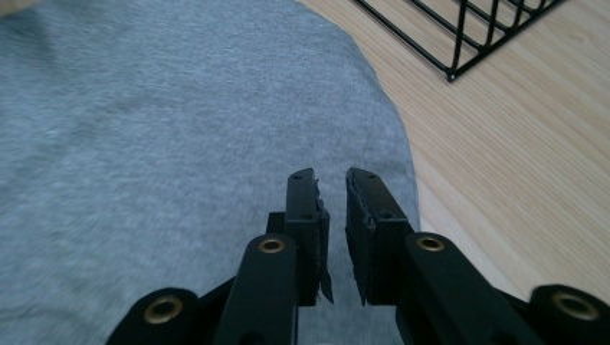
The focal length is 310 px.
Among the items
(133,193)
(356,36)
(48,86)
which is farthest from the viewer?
(356,36)

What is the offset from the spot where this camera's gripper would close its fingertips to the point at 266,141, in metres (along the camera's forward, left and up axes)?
(0.035, 0.027, 0.021)

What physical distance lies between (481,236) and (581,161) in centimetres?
7.9

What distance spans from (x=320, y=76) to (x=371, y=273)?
11.9 cm

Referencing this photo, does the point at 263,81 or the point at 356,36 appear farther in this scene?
the point at 356,36

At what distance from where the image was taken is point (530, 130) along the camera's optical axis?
17.4 centimetres

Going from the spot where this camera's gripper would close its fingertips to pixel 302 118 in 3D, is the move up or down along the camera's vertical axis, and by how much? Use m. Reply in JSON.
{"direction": "up", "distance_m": 0.033}

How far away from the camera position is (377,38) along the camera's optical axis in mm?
198

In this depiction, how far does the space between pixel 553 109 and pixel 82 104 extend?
25.8 cm

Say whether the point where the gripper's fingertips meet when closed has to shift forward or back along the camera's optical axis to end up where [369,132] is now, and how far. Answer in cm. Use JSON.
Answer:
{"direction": "forward", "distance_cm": 3.4}

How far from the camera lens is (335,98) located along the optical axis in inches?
6.34

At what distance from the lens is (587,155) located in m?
0.169

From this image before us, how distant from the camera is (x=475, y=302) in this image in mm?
52

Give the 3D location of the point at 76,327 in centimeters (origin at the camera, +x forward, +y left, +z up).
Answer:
(9.4, 6.9, -4.7)

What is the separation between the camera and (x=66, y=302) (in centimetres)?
10.1

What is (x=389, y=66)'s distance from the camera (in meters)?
0.187

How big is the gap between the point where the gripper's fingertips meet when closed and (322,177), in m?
0.022

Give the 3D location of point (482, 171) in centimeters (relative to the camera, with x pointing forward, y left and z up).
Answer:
(16.0, -9.2, 0.0)

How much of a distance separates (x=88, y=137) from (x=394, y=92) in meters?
0.161

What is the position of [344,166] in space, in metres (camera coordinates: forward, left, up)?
(0.137, -0.018, 0.003)

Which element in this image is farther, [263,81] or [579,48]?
[579,48]

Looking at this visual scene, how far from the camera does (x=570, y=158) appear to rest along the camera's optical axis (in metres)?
0.167

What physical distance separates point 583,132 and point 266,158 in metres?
0.179

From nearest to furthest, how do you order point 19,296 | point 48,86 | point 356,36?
point 19,296 → point 48,86 → point 356,36

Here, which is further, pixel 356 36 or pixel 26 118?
pixel 356 36

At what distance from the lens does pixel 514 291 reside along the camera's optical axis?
13.4 centimetres

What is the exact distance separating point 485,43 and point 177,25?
187 millimetres
